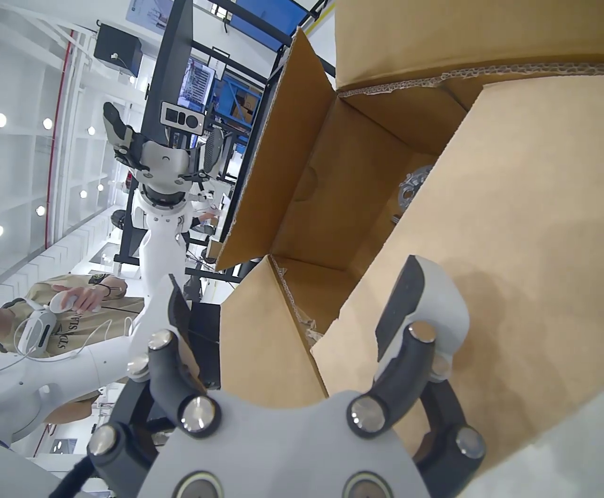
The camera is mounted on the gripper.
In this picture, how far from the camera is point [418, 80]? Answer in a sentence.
The camera sees point [418, 80] at a depth of 0.158 m.
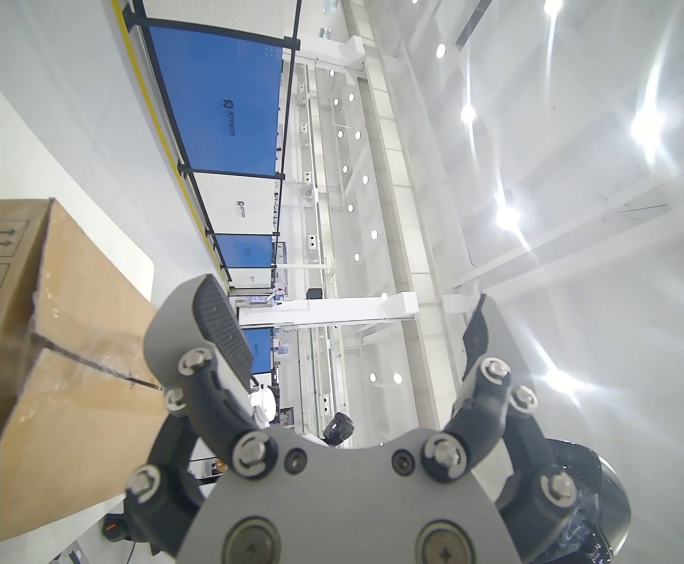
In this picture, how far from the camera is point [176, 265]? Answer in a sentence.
The camera sees point [176, 265] at a depth of 2.750 m.
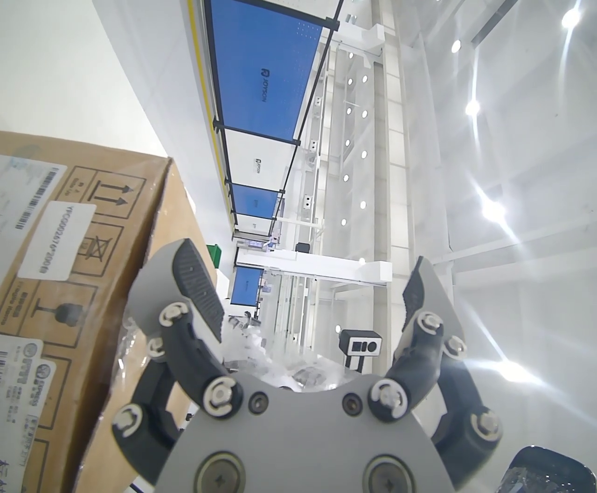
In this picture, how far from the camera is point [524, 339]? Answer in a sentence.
The camera sees point [524, 339] at a depth of 3.017 m.
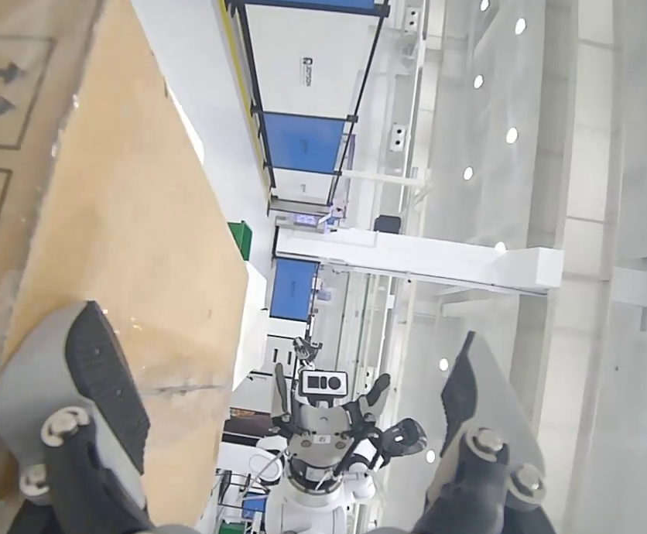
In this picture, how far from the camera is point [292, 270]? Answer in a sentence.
The camera sees point [292, 270] at a depth of 6.831 m.
